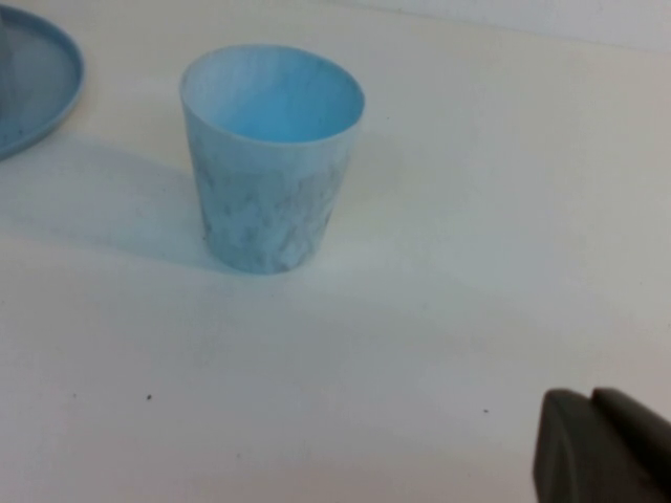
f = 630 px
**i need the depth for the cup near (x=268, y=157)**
approx. 25.9 cm

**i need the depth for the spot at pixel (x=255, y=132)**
approx. 31.4 cm

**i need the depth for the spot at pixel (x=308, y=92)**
approx. 30.7 cm

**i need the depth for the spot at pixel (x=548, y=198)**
approx. 40.0 cm

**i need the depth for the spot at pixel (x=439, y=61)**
approx. 50.0 cm

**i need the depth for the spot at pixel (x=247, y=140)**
approx. 25.0 cm

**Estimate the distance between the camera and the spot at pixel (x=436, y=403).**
approx. 28.2 cm

